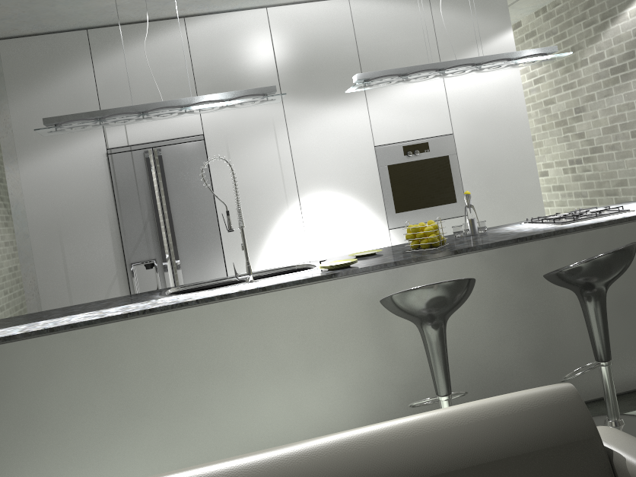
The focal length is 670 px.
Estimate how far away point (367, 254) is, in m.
4.195
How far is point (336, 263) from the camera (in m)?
3.750
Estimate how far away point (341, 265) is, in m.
3.749
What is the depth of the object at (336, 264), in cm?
375.9
